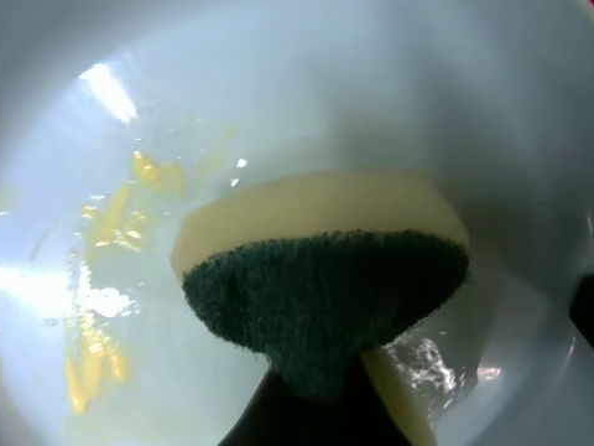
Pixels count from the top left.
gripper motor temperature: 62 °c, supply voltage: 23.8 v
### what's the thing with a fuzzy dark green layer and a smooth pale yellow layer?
it's a kitchen sponge with a scouring side.

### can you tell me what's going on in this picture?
a two-layer sponge is being held pinched in the middle over a pale, shiny dish. there are yellow streaks on the left side of the dish, and it looks like it's being wiped clean.

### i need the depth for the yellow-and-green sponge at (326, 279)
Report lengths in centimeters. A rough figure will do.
7cm

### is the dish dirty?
yes, it has smears on it

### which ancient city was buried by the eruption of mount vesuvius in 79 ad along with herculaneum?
that was pompeii.

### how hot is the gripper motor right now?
the gripper motor is at 62 °c.

